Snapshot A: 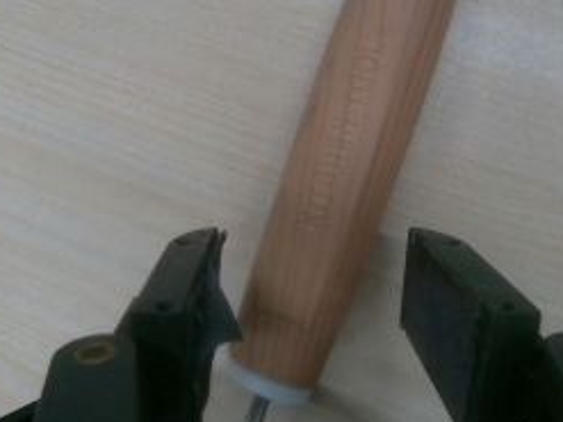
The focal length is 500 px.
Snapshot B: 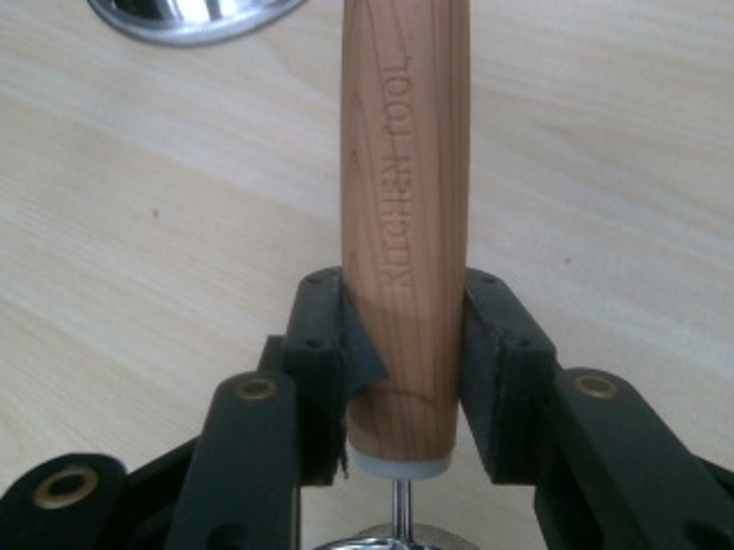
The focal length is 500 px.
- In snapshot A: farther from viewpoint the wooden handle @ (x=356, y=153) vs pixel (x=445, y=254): the wooden handle @ (x=356, y=153)
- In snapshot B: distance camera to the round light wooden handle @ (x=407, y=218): 0.088 m
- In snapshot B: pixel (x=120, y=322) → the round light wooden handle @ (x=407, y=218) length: 0.148 m
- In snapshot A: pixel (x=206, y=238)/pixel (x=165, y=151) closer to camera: pixel (x=206, y=238)
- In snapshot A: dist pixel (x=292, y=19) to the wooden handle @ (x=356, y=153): 0.037 m
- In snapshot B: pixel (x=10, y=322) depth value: 0.199 m
